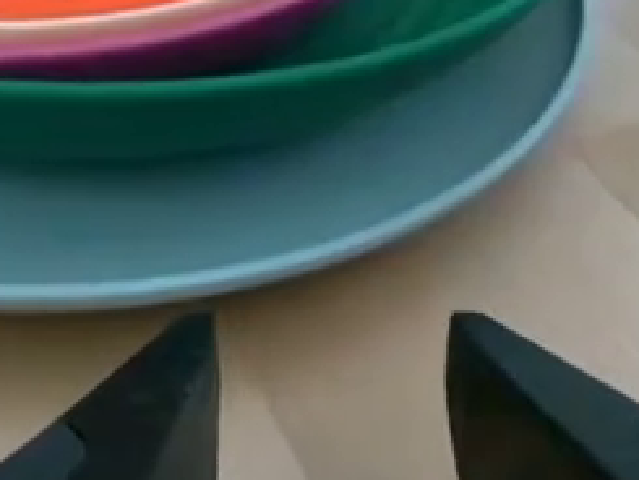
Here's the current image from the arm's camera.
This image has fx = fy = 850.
Point (361,84) from point (598,163), distance, in mm? Answer in a sentence.
The direct distance between point (361,84) and point (598,163) works out to 79 mm.
Is point (598,163) in front of point (189,40), as seen from the camera? Reply YES or NO.
NO.
In this picture, how far from the camera is point (272,455), in mm? Answer in a sentence.
The z-distance from the camera to point (272,455) is 135 mm.
Estimate the distance between the camera and point (405,139). (Unit: mm) Answer in a sentence.
The camera is separated from point (405,139) by 180 mm.
Tell me if point (361,84) is nearer to the camera than 300 mm. Reply YES or NO.
YES.
Give me the depth of point (408,228). (Unit: mm) Answer in a sentence.
The z-distance from the camera to point (408,228) is 150 mm.
Estimate how far from the lens point (142,139) is. (Unit: mm) Answer in a sentence.
Seen from the camera, point (142,139) lies at a depth of 138 mm.
